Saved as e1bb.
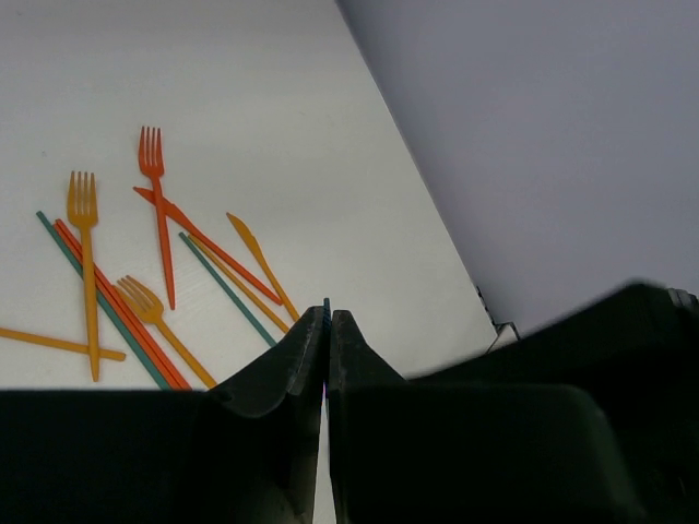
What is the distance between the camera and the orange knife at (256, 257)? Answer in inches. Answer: Approximately 18.4 inches.
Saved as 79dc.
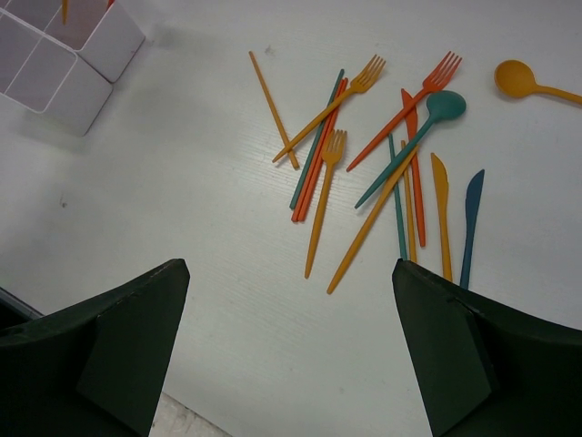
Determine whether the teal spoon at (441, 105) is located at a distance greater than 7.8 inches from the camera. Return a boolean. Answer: True
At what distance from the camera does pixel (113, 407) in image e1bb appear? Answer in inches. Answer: Roughly 1.3 inches.
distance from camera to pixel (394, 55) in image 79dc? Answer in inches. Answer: Roughly 17.0 inches from the viewpoint.
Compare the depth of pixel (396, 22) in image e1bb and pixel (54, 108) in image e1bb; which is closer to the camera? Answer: Pixel (54, 108) in image e1bb, it seems.
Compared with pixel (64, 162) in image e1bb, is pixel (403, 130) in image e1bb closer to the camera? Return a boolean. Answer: False
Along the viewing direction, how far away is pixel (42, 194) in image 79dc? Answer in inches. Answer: That's 20.2 inches.
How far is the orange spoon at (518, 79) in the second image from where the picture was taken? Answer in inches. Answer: About 15.0 inches from the camera.
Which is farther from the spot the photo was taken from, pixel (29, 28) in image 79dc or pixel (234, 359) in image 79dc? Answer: That would be pixel (29, 28) in image 79dc.
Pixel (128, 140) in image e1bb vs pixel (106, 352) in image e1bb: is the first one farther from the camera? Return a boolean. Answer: True
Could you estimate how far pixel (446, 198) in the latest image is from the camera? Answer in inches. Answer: I'd say 14.7 inches.
